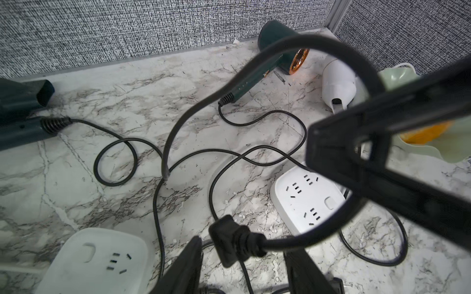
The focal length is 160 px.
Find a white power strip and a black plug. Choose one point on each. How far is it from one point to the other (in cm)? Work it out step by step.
White power strip: at (306, 196), depth ≈ 24.5 cm
Black plug: at (238, 243), depth ≈ 8.4 cm
Gap in the image plane ≈ 10.1 cm
Depth gap = 24.5 − 8.4 = 16.1 cm
Total distance = √(gap in the image plane² + depth gap²) = √(10.1² + 16.1²) = 19.0 cm
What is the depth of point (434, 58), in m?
0.408
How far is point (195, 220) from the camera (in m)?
0.237
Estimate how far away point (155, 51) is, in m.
0.382
